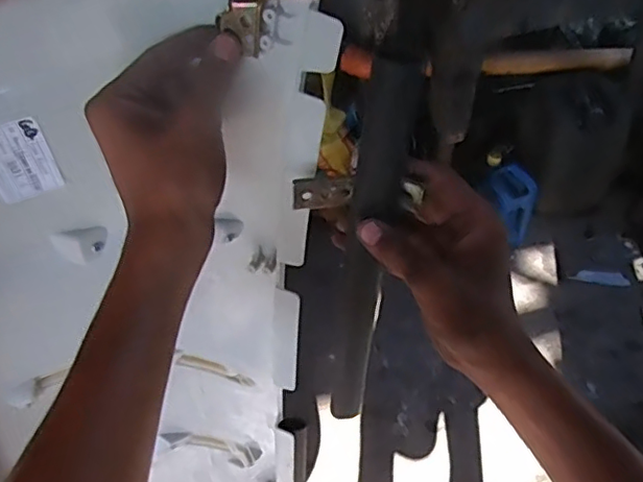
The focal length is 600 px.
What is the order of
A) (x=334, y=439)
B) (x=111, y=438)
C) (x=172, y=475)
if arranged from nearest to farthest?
(x=111, y=438) → (x=172, y=475) → (x=334, y=439)

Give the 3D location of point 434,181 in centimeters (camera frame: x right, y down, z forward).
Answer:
(7.2, -3.8, 38.1)

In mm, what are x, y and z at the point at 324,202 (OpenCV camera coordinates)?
(2, -24, 378)

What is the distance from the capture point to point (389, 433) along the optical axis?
152.9cm

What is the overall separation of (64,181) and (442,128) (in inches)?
61.87

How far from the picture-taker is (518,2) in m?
1.56

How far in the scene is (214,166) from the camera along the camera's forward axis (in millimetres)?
329

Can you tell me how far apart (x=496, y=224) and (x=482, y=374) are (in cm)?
9.3

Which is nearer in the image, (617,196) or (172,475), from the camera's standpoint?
(172,475)

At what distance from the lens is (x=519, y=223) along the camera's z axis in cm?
189.3

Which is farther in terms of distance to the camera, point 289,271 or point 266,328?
point 266,328

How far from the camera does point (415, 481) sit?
4.840 feet

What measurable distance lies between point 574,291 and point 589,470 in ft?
5.50

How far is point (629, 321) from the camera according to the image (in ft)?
5.95

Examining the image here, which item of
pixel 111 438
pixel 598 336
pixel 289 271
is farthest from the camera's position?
pixel 598 336

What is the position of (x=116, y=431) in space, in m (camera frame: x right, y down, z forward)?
(-0.089, 0.083, 0.263)

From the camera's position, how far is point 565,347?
1.85m

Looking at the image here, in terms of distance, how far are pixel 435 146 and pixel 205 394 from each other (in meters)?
1.46

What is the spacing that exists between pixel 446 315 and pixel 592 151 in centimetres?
172.7

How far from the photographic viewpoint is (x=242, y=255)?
467 mm

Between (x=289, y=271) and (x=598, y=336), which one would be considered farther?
(x=598, y=336)

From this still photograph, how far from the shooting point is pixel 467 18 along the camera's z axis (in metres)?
1.56

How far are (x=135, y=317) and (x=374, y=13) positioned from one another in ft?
5.34
